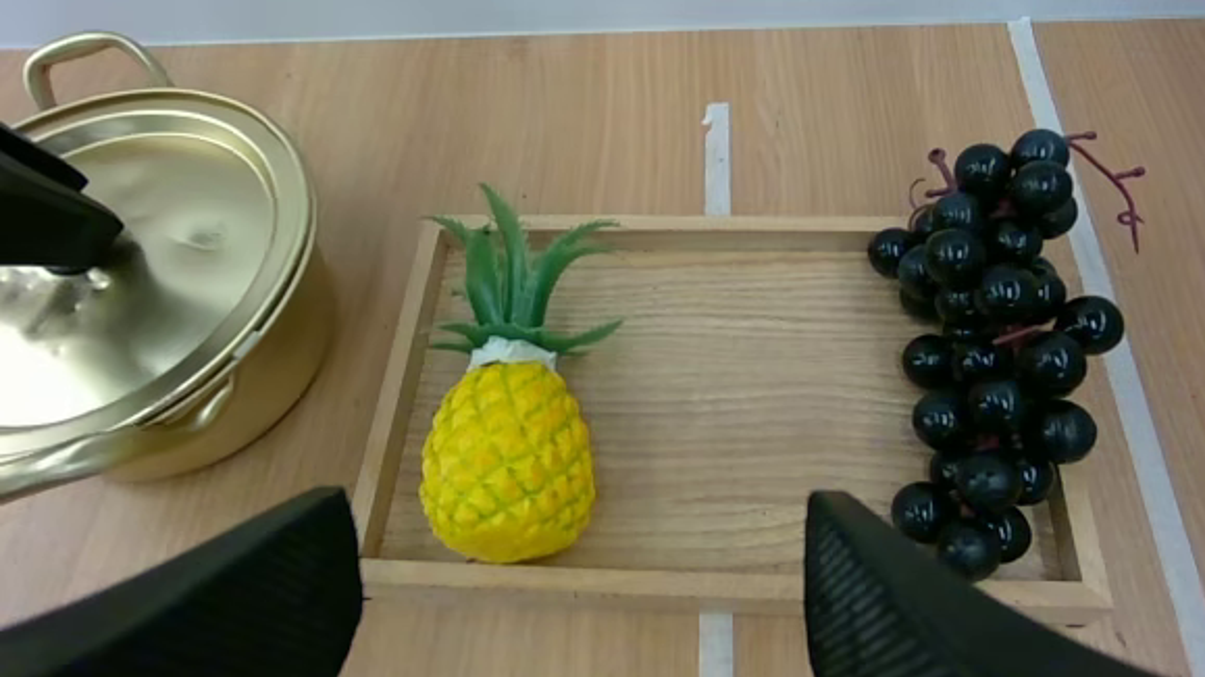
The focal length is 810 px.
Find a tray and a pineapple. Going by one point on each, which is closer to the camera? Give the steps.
Tray: at (746, 390), depth ≈ 32.2 cm
Pineapple: at (506, 459), depth ≈ 25.1 cm
Comparison: 25.1 < 32.2
Closer: pineapple
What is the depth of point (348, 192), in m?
0.40
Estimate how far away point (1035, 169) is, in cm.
28.2
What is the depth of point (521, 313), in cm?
29.0
